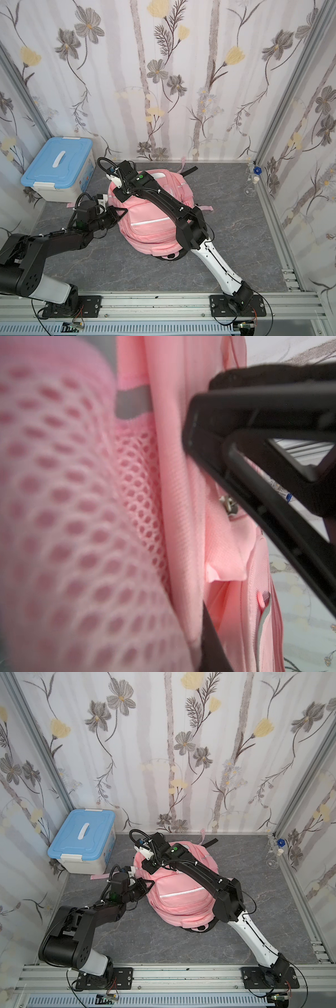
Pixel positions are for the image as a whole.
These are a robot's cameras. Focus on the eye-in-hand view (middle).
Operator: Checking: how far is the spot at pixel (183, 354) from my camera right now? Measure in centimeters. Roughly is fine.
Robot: Roughly 6 centimeters
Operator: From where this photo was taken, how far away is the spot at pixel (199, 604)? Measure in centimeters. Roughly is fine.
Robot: Roughly 7 centimeters
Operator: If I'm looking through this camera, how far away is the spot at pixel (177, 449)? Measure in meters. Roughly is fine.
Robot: Roughly 0.06 meters
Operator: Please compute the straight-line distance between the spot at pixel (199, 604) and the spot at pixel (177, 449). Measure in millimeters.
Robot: Roughly 53 millimeters
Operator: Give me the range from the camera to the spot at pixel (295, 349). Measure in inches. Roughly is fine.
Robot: Roughly 16 inches
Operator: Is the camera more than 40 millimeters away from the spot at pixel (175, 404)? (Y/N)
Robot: Y
